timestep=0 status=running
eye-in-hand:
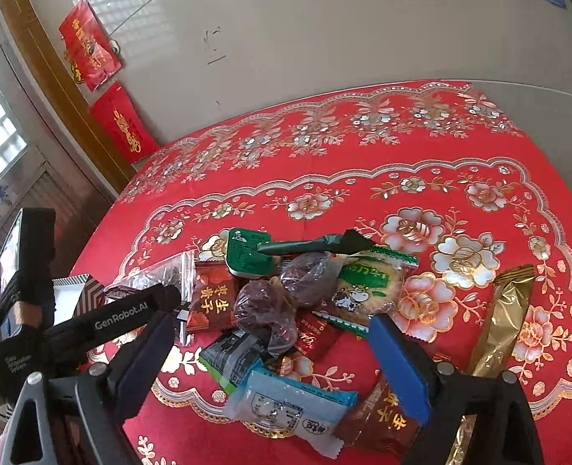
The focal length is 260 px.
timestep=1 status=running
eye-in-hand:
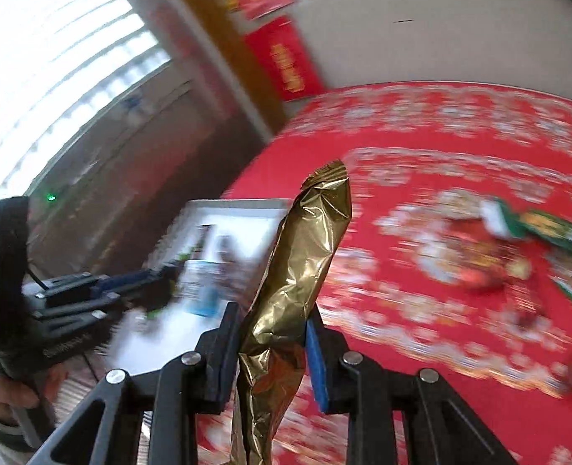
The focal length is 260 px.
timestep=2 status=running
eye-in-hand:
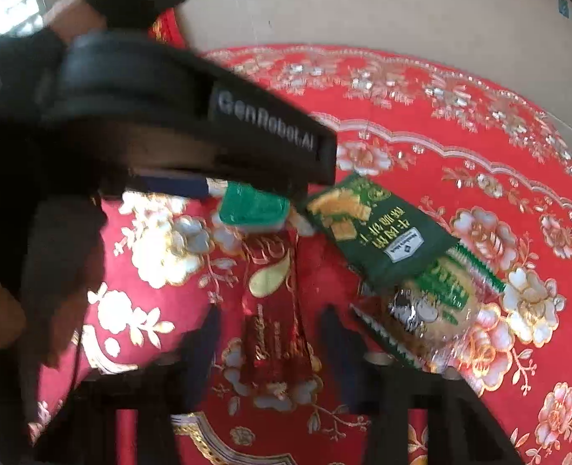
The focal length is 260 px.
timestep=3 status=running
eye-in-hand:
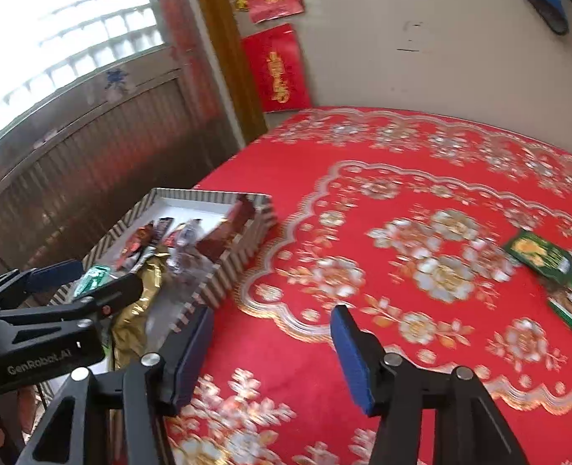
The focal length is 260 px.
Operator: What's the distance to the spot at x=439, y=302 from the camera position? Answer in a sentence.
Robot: The depth is 0.185 meters.
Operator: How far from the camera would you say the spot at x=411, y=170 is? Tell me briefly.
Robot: 0.334 meters, roughly.
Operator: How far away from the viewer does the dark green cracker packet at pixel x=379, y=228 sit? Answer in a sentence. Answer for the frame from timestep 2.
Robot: That's 0.127 meters.
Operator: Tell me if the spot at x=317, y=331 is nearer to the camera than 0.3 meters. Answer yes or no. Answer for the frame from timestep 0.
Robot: Yes
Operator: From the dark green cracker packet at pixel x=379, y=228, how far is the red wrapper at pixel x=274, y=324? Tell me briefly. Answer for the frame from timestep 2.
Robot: Around 0.071 meters.
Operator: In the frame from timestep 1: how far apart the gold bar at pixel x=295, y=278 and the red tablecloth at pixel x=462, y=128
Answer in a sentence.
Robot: My estimate is 0.401 meters.
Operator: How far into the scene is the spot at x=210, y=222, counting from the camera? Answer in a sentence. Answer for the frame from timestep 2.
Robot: The camera is 0.174 meters from the spot at x=210, y=222.
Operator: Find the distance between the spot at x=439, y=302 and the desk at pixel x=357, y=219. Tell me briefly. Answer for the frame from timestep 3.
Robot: Around 0.129 meters.
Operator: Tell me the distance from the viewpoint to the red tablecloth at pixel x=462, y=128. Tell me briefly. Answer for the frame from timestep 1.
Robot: Approximately 0.319 meters.
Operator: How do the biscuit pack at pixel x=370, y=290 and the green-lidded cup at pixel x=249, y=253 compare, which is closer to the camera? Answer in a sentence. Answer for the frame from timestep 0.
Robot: The closer one is the biscuit pack.
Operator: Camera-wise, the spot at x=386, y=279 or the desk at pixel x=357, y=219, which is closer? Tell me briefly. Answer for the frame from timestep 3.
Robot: Should be the spot at x=386, y=279.
